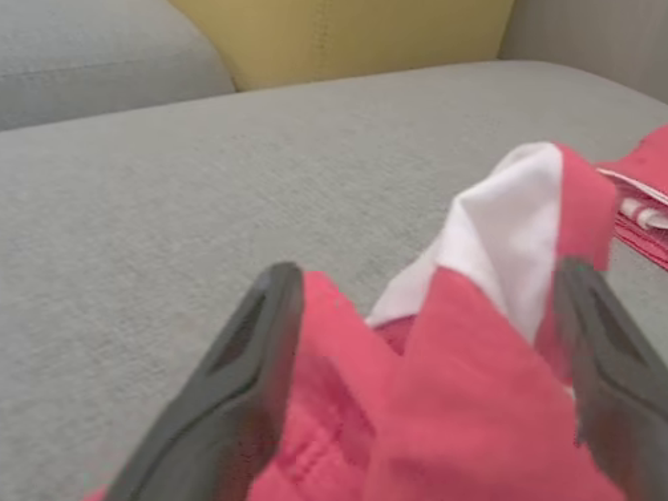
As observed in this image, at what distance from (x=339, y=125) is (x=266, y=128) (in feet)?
0.144

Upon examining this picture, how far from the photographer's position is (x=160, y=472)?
7.2 centimetres

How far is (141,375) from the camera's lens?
20.6 centimetres

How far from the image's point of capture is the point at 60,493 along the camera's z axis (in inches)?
6.82

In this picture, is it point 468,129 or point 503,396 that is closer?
point 503,396

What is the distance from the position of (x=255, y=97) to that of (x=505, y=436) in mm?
329

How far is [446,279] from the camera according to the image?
0.118m

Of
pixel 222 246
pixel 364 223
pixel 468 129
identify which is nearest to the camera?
pixel 222 246

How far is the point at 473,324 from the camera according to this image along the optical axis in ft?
0.375

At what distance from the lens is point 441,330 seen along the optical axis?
11.6cm

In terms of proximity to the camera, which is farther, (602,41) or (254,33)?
(602,41)

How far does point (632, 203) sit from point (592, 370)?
266 millimetres

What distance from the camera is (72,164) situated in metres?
0.307

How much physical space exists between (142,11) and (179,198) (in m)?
0.354

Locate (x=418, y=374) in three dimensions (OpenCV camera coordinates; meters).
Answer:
(0.015, 0.022, 0.116)

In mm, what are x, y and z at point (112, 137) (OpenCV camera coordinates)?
(-108, -56, 336)

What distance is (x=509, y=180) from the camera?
12.3 cm

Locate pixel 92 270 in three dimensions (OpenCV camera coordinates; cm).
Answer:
(-8.4, 0.7, 24.1)

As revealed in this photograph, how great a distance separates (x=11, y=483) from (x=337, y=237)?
5.82 inches

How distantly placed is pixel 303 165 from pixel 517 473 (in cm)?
23.9

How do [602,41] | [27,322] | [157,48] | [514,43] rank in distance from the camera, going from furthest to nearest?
[514,43], [602,41], [157,48], [27,322]

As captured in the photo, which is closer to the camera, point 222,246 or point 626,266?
point 222,246

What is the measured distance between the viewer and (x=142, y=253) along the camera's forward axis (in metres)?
0.254
